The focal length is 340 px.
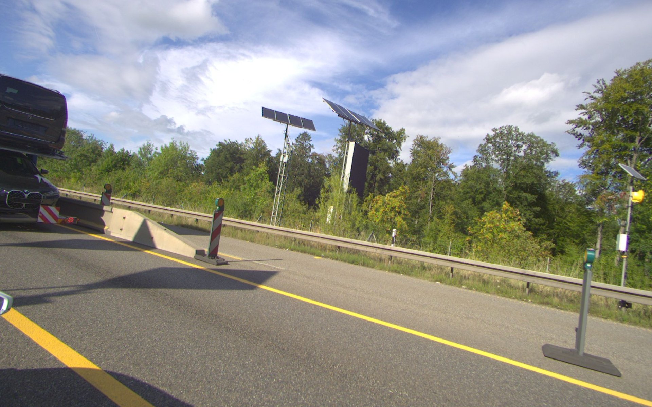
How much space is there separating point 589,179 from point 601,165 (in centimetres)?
431

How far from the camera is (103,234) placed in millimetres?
9954

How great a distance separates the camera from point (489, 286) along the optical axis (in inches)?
366

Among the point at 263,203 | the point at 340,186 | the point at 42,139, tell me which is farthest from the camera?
the point at 263,203

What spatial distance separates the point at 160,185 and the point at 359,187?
35.1 m

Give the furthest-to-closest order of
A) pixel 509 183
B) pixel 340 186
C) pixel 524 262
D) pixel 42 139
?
pixel 509 183, pixel 524 262, pixel 340 186, pixel 42 139

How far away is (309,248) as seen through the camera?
1240cm

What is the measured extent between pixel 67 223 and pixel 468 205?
69263mm

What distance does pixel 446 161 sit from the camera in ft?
193

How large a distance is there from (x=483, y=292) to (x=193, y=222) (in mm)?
13121

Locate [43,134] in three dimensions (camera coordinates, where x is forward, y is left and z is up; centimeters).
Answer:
(902, 764, 203)

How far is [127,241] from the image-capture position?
9272mm

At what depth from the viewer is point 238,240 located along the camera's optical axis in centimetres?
1294

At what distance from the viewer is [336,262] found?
10.7m

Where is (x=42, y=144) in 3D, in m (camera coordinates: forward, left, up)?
(9.05, 7.71, 1.78)

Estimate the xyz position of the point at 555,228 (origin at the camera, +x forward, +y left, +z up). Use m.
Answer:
(64.13, -43.53, -2.98)

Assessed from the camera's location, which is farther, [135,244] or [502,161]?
[502,161]

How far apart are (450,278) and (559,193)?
252ft

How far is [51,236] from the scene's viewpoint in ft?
27.8

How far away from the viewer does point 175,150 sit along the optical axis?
51730 millimetres

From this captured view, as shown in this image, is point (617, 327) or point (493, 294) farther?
point (493, 294)

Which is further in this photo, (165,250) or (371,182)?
(371,182)

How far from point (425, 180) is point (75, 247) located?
2174 inches
